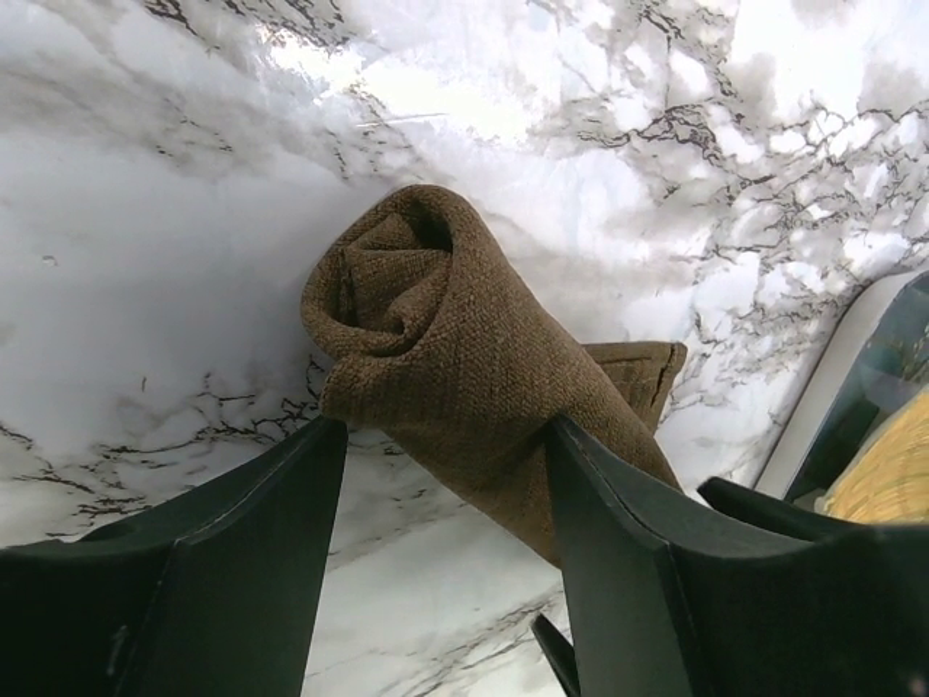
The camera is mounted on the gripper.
Input: Give me the range from the camera to the dark brown napkin at (x=453, y=363). Roughly is fine.
Output: Depth: 12 cm.
